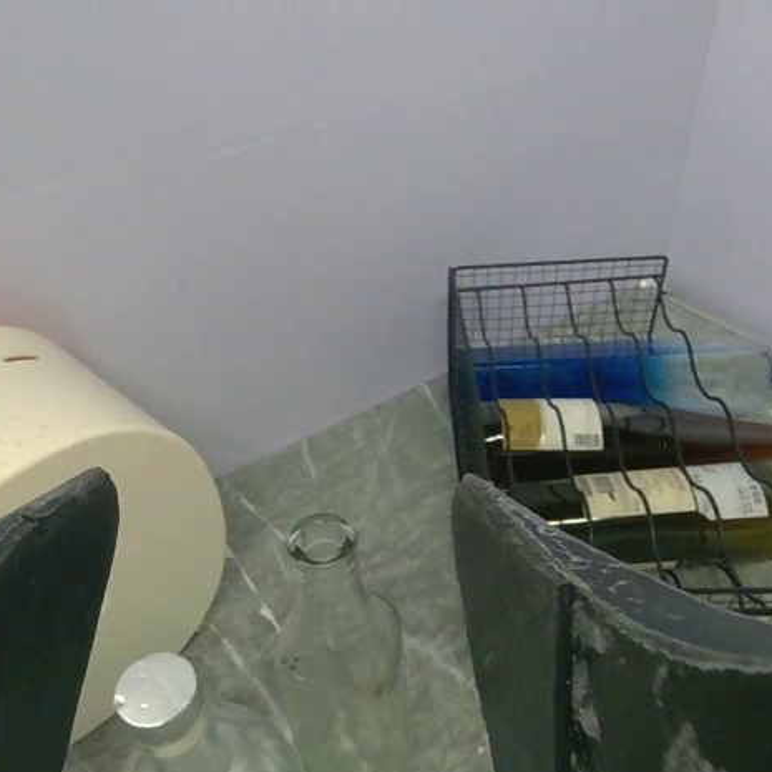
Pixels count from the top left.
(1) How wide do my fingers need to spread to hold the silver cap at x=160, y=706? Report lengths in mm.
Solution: 30
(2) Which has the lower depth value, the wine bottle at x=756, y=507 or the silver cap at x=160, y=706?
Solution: silver cap
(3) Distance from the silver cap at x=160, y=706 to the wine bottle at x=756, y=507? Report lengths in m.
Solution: 0.438
